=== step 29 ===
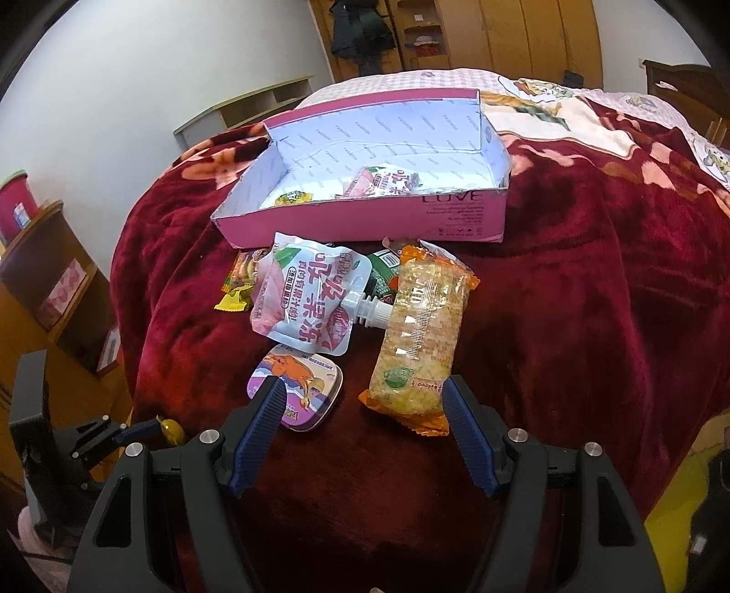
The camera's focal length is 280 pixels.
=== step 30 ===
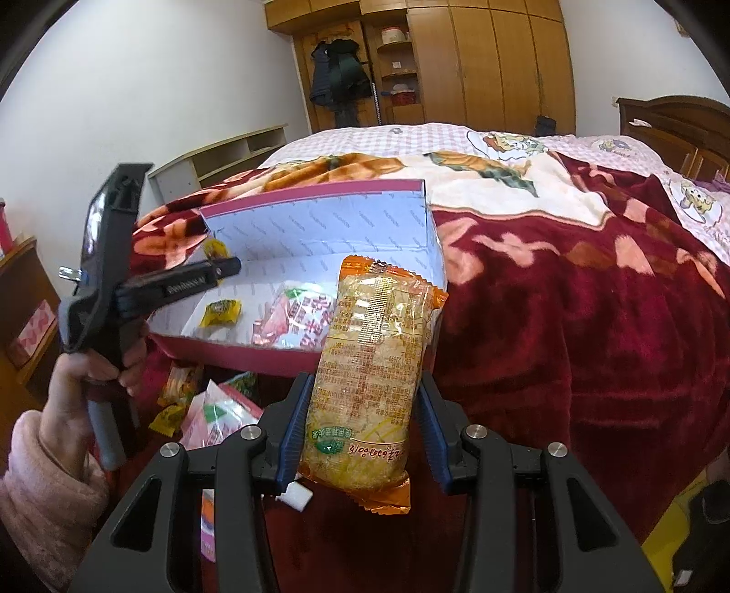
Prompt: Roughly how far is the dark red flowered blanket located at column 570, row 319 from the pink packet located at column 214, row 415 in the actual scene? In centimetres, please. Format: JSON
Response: {"value_cm": 27.6}

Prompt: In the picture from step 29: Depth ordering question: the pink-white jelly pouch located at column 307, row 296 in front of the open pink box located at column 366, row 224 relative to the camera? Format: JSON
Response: {"value": true}

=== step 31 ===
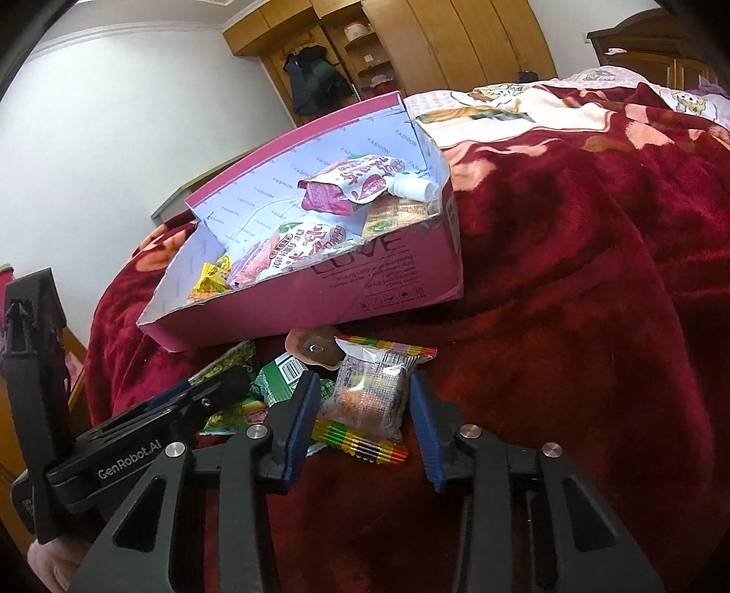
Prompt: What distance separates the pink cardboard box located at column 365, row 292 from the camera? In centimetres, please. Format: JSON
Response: {"value_cm": 14.0}

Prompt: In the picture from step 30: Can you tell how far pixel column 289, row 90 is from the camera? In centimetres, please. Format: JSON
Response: {"value_cm": 241.4}

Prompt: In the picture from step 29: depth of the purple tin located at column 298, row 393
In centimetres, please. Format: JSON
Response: {"value_cm": 15.4}

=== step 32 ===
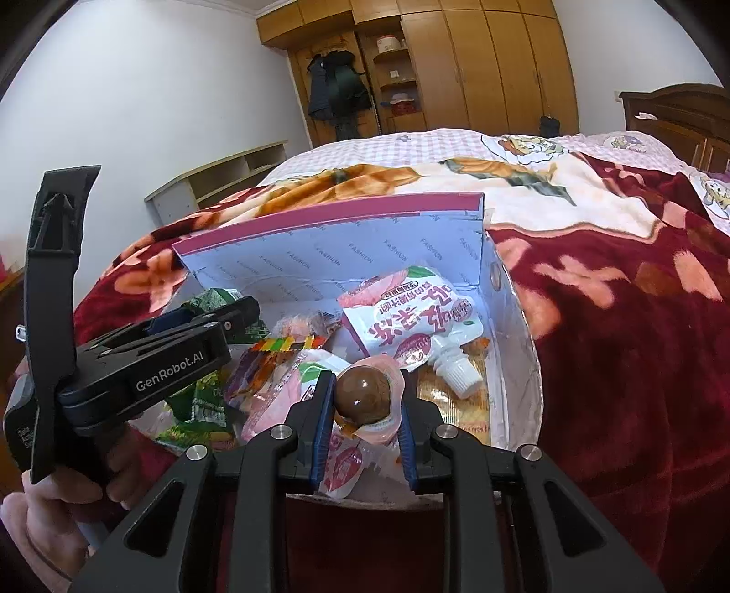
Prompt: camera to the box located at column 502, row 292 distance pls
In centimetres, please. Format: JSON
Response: {"value_cm": 15.8}

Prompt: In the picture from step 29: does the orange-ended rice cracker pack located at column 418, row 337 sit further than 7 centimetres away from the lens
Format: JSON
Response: {"value": true}

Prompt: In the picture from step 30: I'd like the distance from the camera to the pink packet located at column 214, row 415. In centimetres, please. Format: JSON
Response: {"value_cm": 15.0}

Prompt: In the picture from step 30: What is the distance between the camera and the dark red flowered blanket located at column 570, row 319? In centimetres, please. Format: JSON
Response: {"value_cm": 19.0}

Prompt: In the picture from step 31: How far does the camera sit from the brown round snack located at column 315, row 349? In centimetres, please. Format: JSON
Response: {"value_cm": 14.1}

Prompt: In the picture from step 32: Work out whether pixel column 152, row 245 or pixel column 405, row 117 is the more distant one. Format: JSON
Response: {"value": "pixel column 405, row 117"}

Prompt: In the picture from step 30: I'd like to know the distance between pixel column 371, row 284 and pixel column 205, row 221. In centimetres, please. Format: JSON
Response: {"value_cm": 29.8}

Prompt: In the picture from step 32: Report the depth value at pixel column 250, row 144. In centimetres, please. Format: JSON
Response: {"value_cm": 202.2}

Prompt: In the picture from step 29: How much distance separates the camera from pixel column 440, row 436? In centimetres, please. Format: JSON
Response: {"value_cm": 13.4}

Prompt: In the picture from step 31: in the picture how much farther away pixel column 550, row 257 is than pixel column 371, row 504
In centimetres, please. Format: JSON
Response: {"value_cm": 3.7}

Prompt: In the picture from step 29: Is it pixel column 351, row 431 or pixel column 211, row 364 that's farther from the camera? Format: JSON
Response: {"value": "pixel column 211, row 364"}

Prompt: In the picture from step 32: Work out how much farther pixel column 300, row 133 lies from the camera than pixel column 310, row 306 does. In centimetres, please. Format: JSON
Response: {"value_cm": 256.8}

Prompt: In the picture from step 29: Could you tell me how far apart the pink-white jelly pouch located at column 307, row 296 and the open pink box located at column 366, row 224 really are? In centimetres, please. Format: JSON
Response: {"value_cm": 8.4}

